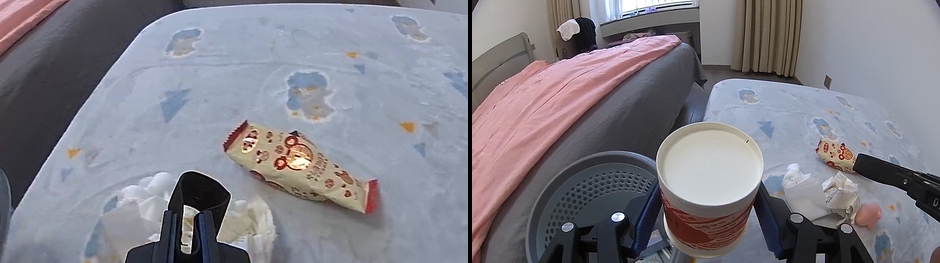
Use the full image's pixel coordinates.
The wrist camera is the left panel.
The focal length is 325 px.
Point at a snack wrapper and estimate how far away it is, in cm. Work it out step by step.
Position in the image: (298, 172)
Endpoints: (289, 194), (316, 146)
Size in pixels = √((316 − 289)² + (194 − 146)²) = 55 px
Physical size ≈ 4.1 cm
Distance = focal length × physical size ÷ size in pixels = 325 × 4.1 ÷ 55 = 24.2 cm
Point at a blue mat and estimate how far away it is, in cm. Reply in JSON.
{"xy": [424, 235], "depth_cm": 18.2}
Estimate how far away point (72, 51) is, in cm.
66.0
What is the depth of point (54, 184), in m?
0.304
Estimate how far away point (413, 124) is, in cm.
25.5
